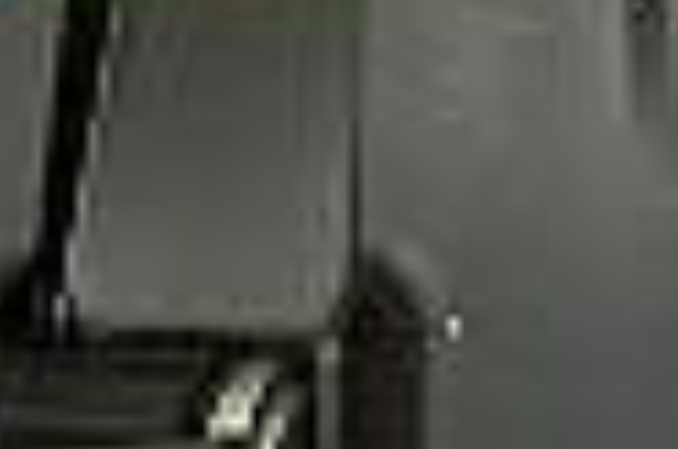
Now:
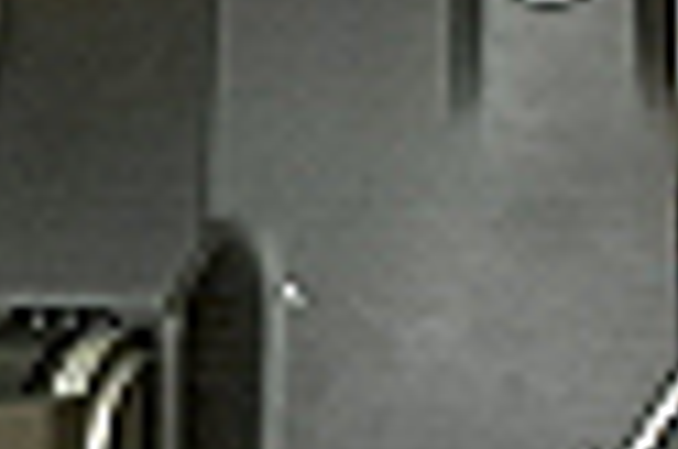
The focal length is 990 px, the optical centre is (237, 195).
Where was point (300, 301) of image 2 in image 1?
[466, 334]
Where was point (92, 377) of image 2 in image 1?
[254, 417]
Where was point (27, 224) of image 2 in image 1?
[157, 245]
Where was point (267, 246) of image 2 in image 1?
[428, 275]
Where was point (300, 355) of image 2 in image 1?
[468, 392]
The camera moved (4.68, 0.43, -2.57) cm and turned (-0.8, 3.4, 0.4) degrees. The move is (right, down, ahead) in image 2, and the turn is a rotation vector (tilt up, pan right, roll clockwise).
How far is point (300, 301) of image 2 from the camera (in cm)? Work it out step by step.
Match in image 1: (466, 334)
Lens distortion: small
Without the rotation = (466, 334) rotated by (0.8, -3.4, -0.4) degrees = (405, 317)
Parallax in x = 405 − 300 = 105 px
Pixels from centre = 405 − 237 = 168 px
Depth = (focal length × move right − pixels from centre × move ahead) ÷ parallax = (990 × 4.68 − 168 × (-2.57)) ÷ 105 = (4633.2 − (-431.76)) ÷ 105 = 5064.96 ÷ 105 = 48.2 cm
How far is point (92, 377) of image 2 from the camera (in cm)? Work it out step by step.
Match in image 1: (254, 417)
Lens distortion: small
Without the rotation = (254, 417) rotated by (0.8, -3.4, -0.4) degrees = (197, 403)
Parallax in x = 197 − 92 = 105 px
Pixels from centre = 197 − 237 = -40 px
Depth = (focal length × move right − pixels from centre × move ahead) ÷ parallax = (990 × 4.68 − (-40) × (-2.57)) ÷ 105 = (4633.2 − 102.8) ÷ 105 = 4530.4 ÷ 105 = 43.1 cm
